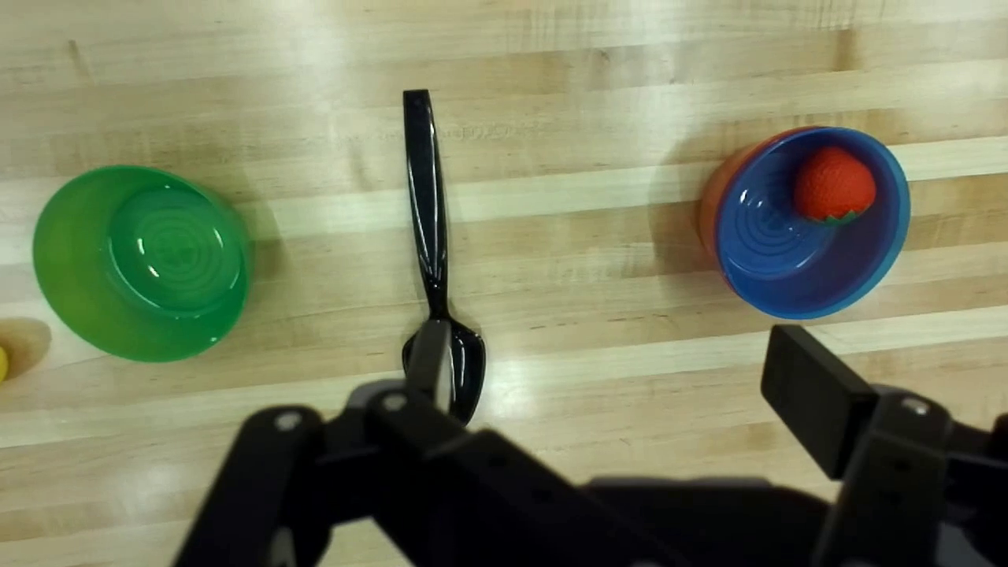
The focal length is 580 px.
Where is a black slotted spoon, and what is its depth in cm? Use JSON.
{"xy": [427, 197], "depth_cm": 37.3}
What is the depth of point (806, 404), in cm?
14.0
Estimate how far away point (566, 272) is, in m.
0.41
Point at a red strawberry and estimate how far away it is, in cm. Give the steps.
Position in the image: (834, 186)
Edge pixels: (827, 147), (839, 219)
Apparent size = sqrt((839 - 827)^2 + (219 - 147)^2) = 73 px
Real size ≈ 4.5 cm
Distance from the camera = focal length * real size / apparent size = 580 * 4.5 / 73 = 35.8 cm
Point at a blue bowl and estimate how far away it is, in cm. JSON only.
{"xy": [776, 235], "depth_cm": 40.0}
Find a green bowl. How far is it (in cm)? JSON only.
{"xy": [142, 264], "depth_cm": 37.9}
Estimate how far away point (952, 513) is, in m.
0.11
